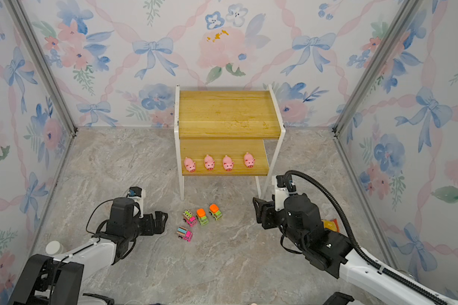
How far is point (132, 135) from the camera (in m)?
1.202
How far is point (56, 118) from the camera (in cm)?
114.6
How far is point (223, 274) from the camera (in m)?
0.846
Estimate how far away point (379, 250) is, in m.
0.900
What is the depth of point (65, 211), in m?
0.978
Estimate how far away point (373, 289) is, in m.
0.511
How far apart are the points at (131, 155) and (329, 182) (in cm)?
77.6
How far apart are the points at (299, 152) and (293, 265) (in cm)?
46.9
